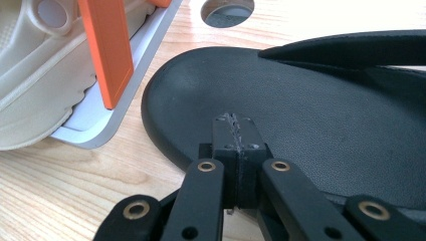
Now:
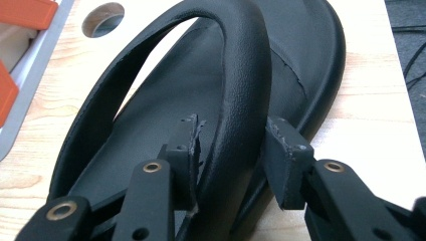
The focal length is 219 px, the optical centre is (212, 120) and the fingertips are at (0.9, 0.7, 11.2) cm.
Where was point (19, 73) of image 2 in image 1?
[136, 50]
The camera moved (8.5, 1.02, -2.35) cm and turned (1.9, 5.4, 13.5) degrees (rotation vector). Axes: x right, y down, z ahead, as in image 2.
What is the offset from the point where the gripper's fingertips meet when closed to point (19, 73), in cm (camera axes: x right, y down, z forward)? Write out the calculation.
In image 1: (136, 50)
Lens distortion: small
Corrected for the turn = (136, 50) rotated by (-1.9, -5.4, -13.5) degrees = (99, 78)
Parallax in x = 99 - 19 = 80 px
Pixels from centre = 99 - 212 = -113 px
Depth = (focal length * move right - pixels from centre * move ahead) / parallax = (219 * 8.5 - (-113) * (-2.35)) / 80 = (1861.5 - 265.55) / 80 = 1595.95 / 80 = 19.9 cm
Right of the camera: about -17.7 cm
Down from the camera: about -4.3 cm
Offset = (right, down, depth) - fingertips = (-17.7, -4.3, 19.9) - (0.9, 0.7, 11.2) = (-18.6, -5.0, 8.7) cm
Between the fingers? no
